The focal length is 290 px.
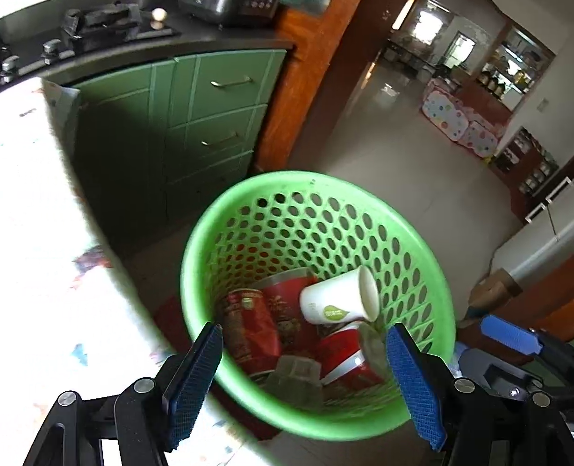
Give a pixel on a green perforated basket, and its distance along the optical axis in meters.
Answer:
(424, 279), 0.300 meters

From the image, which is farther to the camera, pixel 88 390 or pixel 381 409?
pixel 381 409

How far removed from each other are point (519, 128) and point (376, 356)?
13.592 ft

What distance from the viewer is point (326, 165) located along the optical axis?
169.9 cm

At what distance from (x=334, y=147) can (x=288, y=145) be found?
3.014 ft

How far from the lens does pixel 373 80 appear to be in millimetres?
3417

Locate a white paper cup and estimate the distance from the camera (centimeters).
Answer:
(340, 300), 31.8 centimeters

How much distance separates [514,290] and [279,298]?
59.60 inches

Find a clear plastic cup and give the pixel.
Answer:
(296, 375)

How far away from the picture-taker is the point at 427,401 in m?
0.066

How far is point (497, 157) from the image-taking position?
9.984 feet

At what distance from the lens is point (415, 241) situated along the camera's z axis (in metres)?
0.312

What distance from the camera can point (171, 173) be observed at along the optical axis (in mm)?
832

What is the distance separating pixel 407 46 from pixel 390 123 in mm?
2953

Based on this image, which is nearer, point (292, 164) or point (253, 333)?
point (253, 333)

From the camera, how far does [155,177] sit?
78.8 centimetres

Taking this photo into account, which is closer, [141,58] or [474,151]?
[141,58]

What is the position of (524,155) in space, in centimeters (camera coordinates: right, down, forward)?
(306.8, -110.2, 273.5)

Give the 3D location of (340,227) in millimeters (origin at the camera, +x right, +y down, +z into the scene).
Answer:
(69, -8, 364)

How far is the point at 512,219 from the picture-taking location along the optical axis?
2.356 meters
